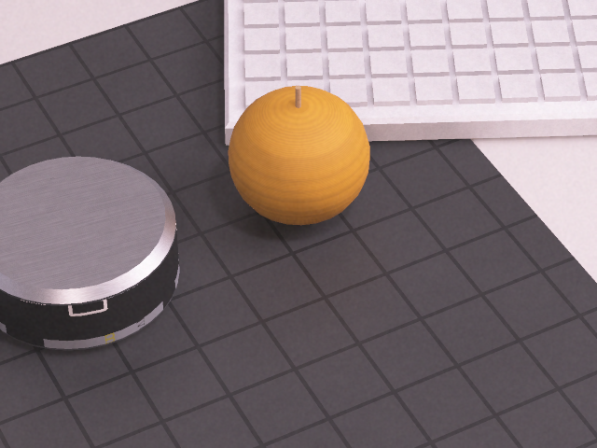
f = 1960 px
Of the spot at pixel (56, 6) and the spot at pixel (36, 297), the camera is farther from the spot at pixel (56, 6).
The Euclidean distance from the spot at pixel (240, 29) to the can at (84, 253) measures 0.178 m.
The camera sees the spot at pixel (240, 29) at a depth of 0.913 m.
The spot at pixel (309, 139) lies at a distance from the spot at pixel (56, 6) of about 0.205 m.
